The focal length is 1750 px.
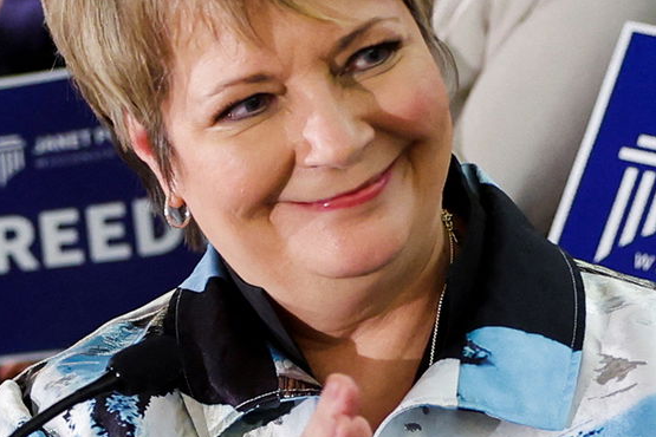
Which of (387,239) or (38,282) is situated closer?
(387,239)

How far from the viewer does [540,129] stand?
6.68 ft

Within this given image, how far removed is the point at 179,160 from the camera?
132 centimetres

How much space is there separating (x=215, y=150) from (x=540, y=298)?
0.27m

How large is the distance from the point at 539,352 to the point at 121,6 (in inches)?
15.5

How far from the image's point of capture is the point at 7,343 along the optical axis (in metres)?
2.43

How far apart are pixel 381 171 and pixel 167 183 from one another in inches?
7.3

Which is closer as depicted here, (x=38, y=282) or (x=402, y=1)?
(x=402, y=1)

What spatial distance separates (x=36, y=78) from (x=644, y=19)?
2.78 ft

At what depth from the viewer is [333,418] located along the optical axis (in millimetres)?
1079

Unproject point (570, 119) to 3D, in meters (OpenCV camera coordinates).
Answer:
(0.28, -0.12, 2.04)

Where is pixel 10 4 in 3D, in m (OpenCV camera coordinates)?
(-0.51, -0.34, 2.83)

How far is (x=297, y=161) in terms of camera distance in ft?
4.15

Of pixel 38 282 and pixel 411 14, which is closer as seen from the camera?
pixel 411 14

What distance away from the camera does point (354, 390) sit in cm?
110

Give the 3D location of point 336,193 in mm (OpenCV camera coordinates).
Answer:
(6, -18, 1263)

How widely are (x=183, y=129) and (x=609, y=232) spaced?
27.3 inches

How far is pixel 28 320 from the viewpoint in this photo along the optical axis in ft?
7.99

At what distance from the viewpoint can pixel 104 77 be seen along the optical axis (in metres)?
1.31

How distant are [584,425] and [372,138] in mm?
261

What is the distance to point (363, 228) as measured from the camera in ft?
4.17
